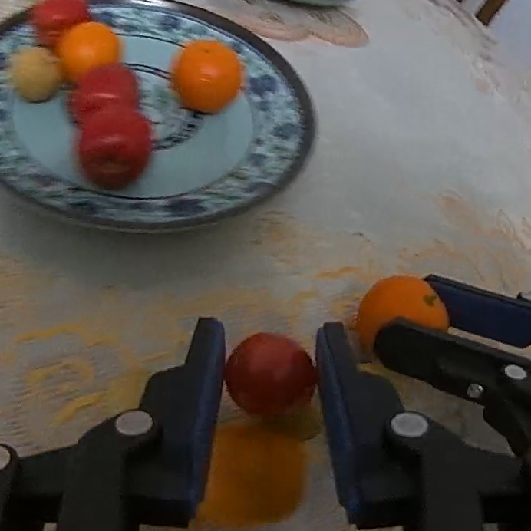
the orange at (x=207, y=71), width
Give it in centimetres. Roughly is fine. Say it as you would aloud.
three centimetres
Estimate the camera's range to the tomato at (x=271, y=373). Give it in centimetres. Roughly is fine. Say it as you would aloud.
twelve centimetres
The large blue-patterned plate at (x=219, y=165) is how far from the camera, in centimetres? Roughly is fine. Say it as you would aloud.
twenty-one centimetres
